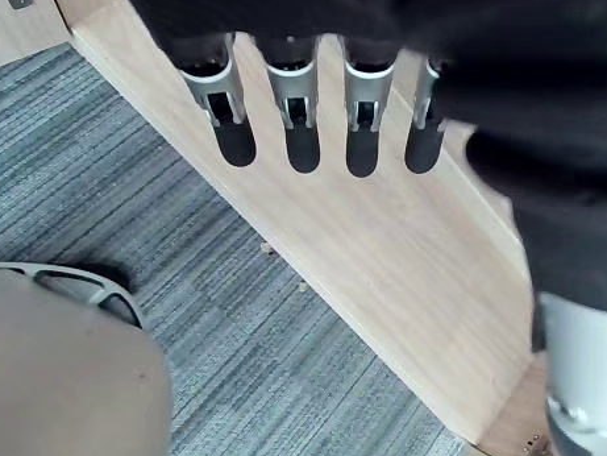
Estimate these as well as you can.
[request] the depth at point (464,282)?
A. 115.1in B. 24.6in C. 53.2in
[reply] B. 24.6in
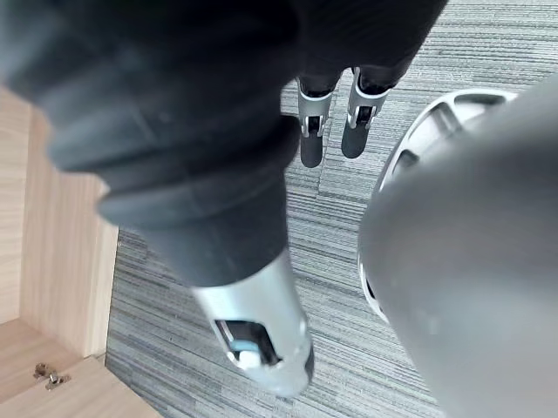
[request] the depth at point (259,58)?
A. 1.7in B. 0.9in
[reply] A. 1.7in
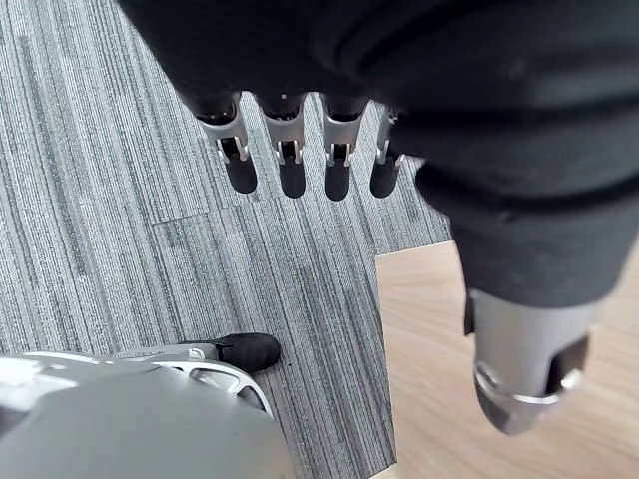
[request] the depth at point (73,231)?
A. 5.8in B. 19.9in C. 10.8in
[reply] B. 19.9in
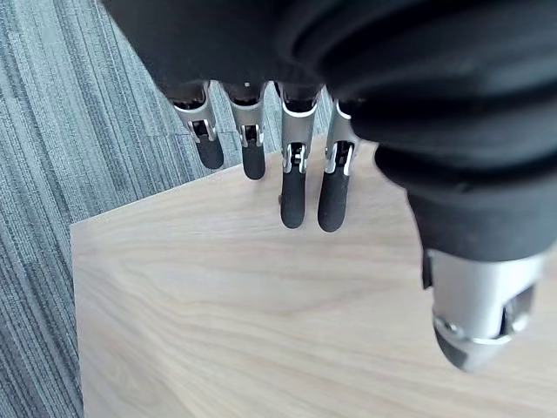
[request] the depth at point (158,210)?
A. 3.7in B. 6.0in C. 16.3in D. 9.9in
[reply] D. 9.9in
